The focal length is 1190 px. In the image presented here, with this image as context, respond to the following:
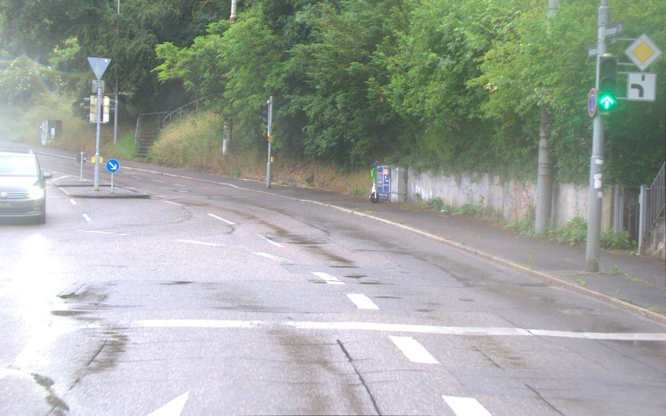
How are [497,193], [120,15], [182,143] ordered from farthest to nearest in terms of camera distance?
[120,15], [182,143], [497,193]

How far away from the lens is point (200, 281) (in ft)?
53.6

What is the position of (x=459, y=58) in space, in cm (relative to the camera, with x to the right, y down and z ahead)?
(309, -347, 2856)

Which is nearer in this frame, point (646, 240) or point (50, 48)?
point (646, 240)

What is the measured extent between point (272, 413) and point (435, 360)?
8.82 feet

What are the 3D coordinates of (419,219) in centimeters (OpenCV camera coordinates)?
(216, 38, 2905)

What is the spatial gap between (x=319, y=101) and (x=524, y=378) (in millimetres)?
32073

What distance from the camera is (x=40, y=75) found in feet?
248

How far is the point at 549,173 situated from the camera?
24.8 meters

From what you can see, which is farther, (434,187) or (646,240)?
(434,187)

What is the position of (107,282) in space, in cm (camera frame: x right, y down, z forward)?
(-297, 104, 1578)

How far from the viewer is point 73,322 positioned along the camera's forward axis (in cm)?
1197

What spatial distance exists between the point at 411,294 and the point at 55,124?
55.7m

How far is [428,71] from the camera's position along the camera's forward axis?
29.7 metres

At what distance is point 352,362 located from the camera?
9.92 metres

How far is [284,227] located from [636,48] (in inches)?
433

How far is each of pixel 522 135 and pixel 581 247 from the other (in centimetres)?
552

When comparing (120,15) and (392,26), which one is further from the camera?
(120,15)

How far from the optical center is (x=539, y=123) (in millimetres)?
25653

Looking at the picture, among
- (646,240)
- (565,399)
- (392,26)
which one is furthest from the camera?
(392,26)

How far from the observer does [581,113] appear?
74.5ft

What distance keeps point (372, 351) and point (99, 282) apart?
21.0 ft

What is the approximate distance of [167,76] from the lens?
6107 centimetres
